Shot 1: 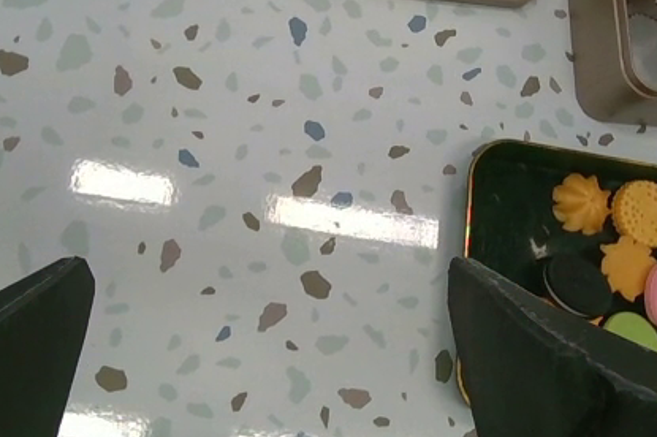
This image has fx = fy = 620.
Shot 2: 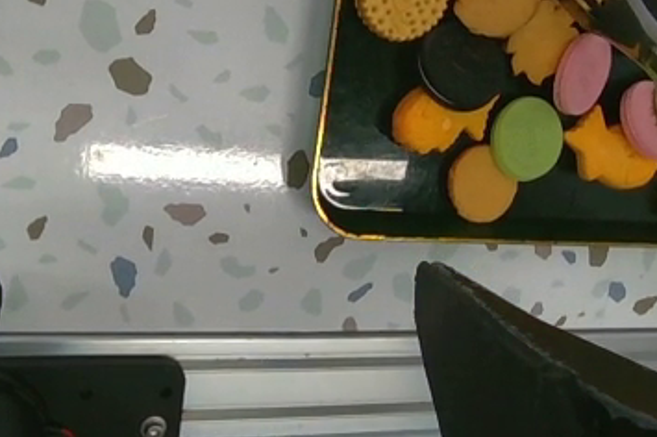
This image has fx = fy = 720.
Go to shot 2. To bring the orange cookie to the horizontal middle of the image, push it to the left.
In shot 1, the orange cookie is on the right.
